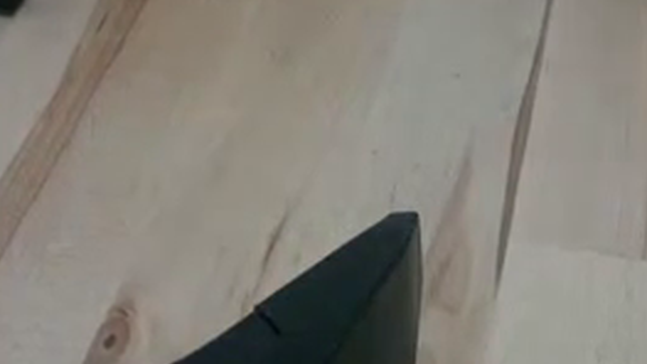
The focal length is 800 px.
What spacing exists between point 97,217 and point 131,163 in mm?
17

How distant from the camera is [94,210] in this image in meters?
0.216

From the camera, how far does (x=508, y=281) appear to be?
0.189 meters

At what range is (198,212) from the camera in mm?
212

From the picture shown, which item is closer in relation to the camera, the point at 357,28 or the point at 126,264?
the point at 126,264

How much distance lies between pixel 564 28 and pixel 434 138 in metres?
0.056

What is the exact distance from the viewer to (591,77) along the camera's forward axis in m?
0.216

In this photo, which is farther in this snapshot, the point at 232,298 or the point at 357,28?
the point at 357,28

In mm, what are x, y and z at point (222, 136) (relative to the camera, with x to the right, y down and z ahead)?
(-26, -13, 223)

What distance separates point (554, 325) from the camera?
18.1cm

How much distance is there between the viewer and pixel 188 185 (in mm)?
217

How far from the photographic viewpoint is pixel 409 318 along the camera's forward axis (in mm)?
94

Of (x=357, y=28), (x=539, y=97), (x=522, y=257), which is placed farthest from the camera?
(x=357, y=28)

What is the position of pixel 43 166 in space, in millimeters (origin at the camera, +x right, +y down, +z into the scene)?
(-71, -5, 226)

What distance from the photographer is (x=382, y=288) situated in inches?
3.23

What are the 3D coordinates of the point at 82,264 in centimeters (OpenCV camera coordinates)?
(-5.6, 1.9, 20.9)

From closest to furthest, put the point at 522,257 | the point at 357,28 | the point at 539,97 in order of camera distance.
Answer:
1. the point at 522,257
2. the point at 539,97
3. the point at 357,28

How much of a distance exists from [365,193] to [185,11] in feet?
0.285

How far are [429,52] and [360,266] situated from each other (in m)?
0.151

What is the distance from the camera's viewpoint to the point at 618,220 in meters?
0.192

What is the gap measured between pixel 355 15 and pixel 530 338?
0.111m

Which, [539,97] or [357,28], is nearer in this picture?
[539,97]

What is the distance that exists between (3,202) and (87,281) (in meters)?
0.034
